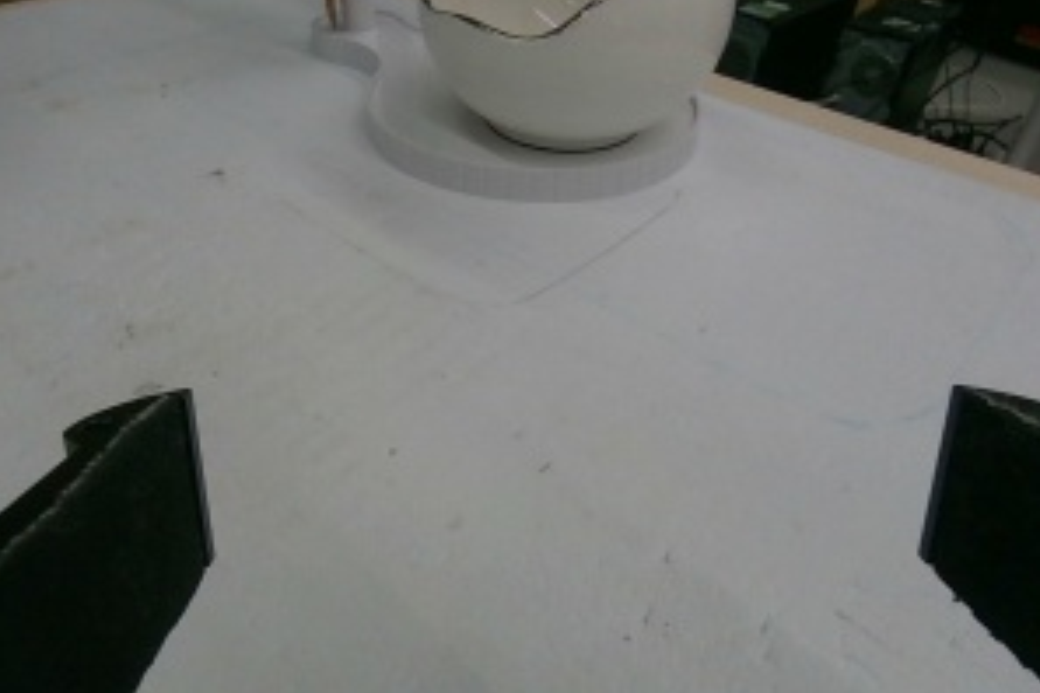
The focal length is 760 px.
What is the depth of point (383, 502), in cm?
20.9
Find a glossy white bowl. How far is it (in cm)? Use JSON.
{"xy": [572, 47], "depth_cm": 28.3}
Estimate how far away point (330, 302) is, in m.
0.276
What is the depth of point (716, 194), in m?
0.341
